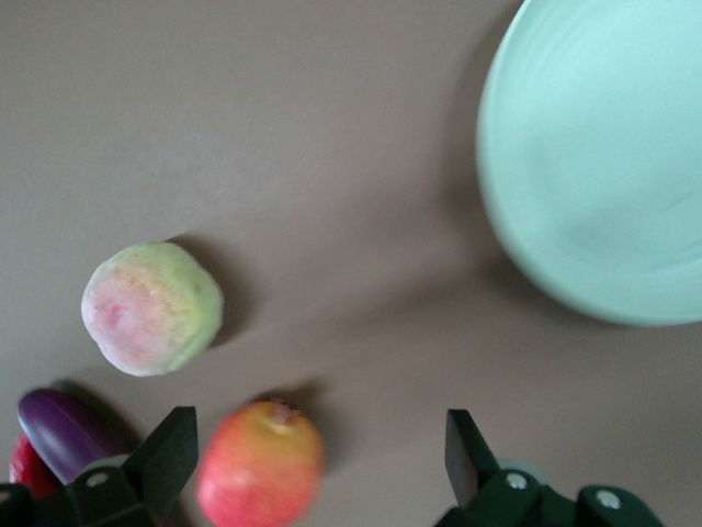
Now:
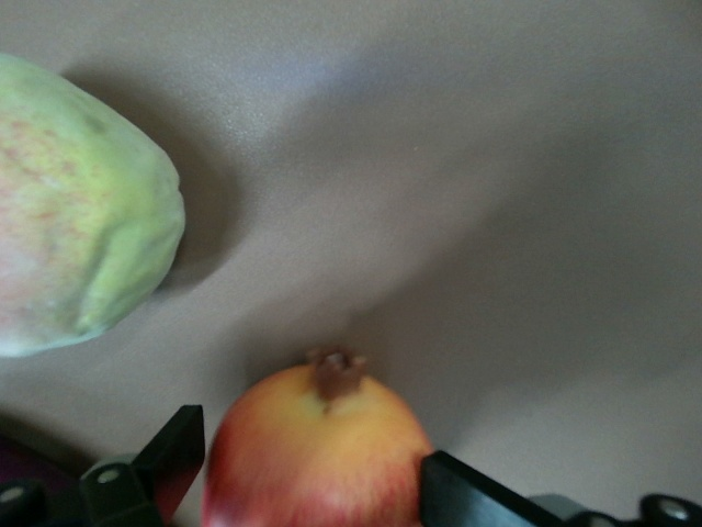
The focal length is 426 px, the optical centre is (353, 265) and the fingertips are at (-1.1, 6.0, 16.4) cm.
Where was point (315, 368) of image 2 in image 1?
[274, 406]
